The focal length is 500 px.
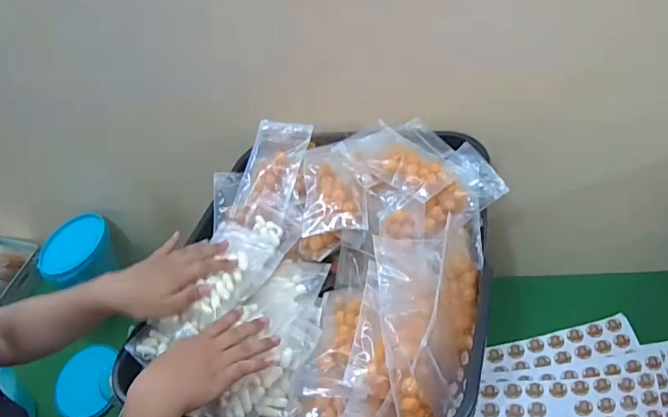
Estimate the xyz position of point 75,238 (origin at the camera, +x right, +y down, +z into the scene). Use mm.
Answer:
(-632, 69, 1087)

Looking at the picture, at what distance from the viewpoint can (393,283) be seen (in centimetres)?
56.0

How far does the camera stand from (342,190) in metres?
0.720

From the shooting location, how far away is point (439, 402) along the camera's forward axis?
0.470 meters

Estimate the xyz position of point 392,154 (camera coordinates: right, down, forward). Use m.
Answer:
(0.084, -0.077, 0.717)

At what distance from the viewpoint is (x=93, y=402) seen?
2.945ft

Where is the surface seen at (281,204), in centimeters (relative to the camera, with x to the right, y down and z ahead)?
(-7.9, -0.5, 74.7)

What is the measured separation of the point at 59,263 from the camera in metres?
1.051

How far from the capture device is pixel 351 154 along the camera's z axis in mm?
716

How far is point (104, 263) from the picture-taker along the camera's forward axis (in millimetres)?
1091

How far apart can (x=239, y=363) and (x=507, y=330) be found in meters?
0.591

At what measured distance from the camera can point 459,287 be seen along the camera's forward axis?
57.1 centimetres

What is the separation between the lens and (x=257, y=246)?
69.6 cm
